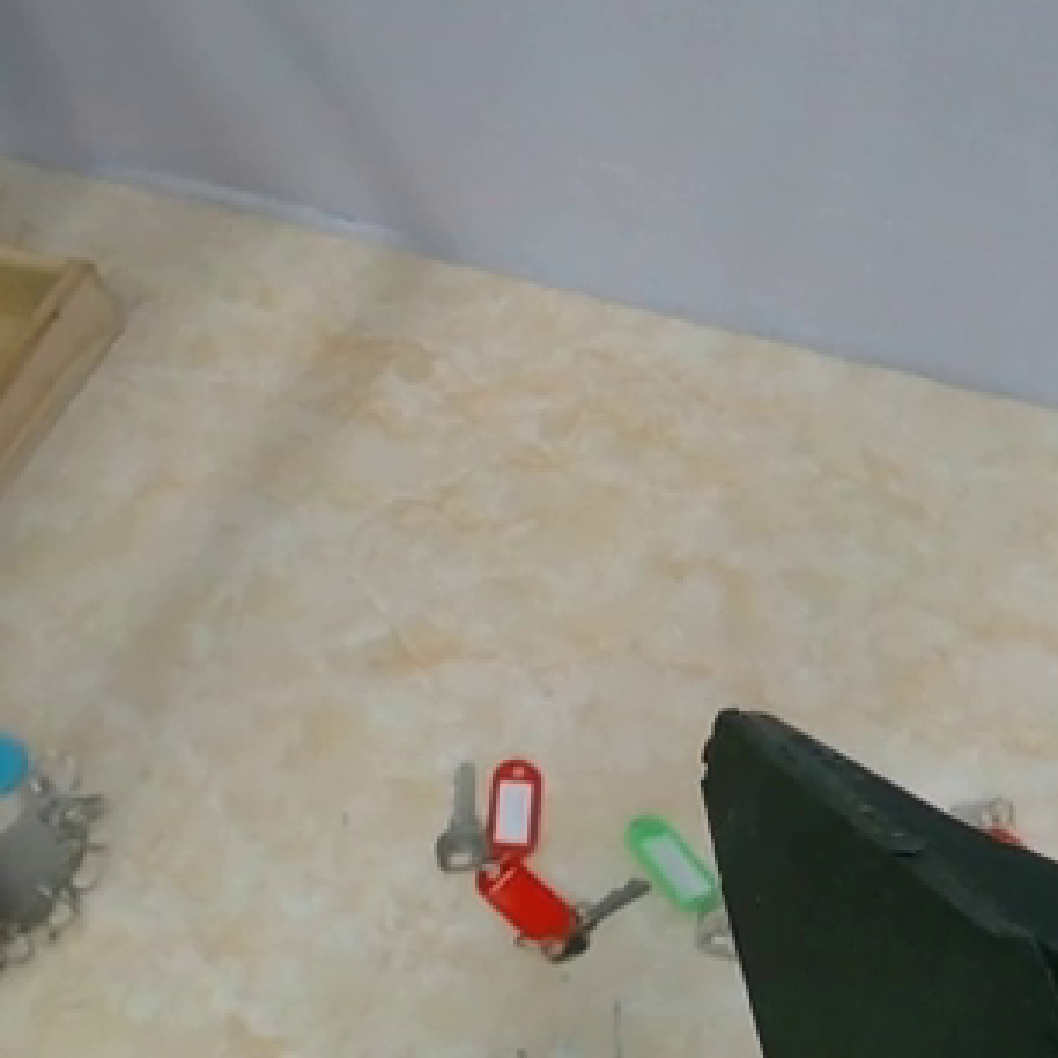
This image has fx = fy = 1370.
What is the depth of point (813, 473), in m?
0.673
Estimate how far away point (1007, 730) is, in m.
0.573
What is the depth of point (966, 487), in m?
0.649
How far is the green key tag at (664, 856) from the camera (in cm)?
56.0
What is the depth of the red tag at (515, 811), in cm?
62.1
